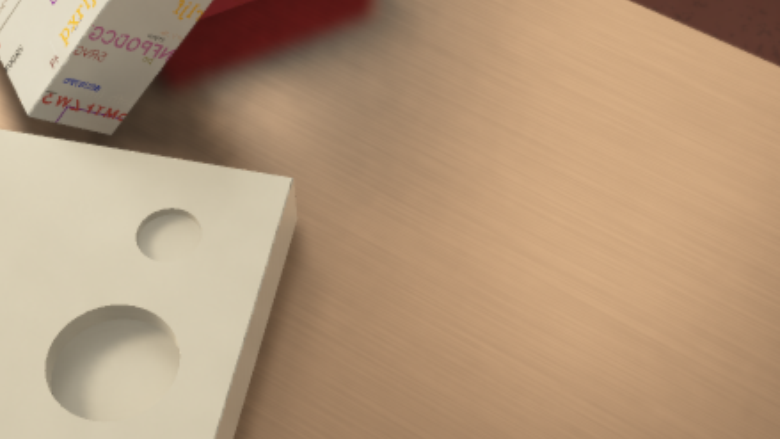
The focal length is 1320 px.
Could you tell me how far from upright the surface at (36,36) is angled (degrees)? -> 44°
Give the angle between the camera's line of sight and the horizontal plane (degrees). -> 55°
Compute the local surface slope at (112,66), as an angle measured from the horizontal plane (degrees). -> 90°
